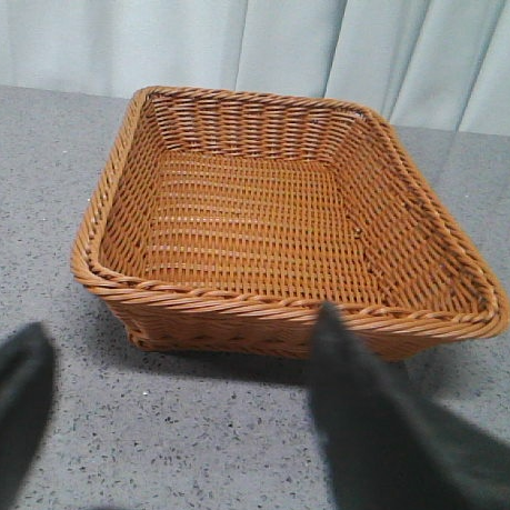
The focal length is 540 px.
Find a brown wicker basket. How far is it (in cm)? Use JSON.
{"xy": [283, 212], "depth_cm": 46.8}
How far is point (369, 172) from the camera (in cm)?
48.0
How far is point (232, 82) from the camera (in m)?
0.695
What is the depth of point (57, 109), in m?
0.649
